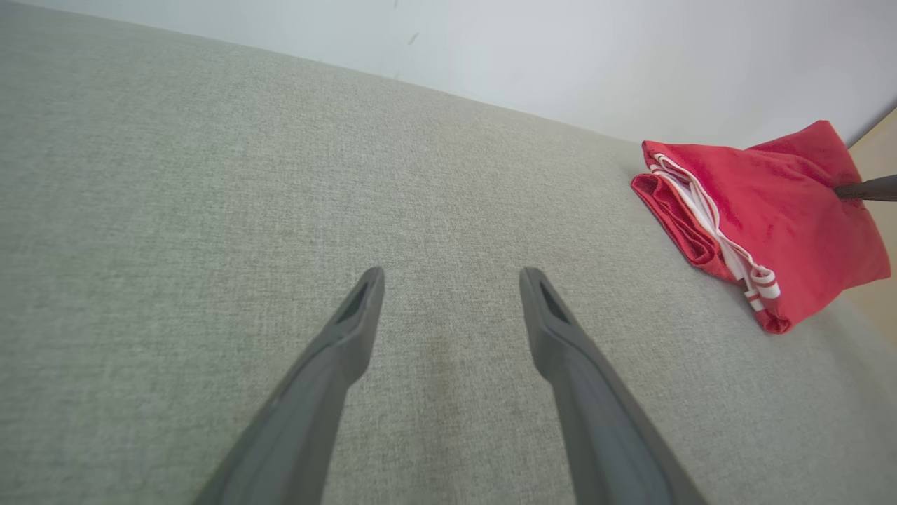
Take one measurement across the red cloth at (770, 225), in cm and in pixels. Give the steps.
Physical size ~ 15.6 cm
Edge pixels: (728, 147), (816, 311)
Apparent size = sqrt((816 - 728)**2 + (311 - 147)**2) = 186 px
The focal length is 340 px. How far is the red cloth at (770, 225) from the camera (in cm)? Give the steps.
Distance = focal length * physical size / apparent size = 340 * 15.6 / 186 = 28.5 cm
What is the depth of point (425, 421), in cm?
12.2
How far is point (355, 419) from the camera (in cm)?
11.4
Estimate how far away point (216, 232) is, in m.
0.139
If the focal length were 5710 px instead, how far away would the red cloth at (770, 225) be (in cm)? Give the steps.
Distance = focal length * physical size / apparent size = 5710 * 15.6 / 186 = 478.9 cm
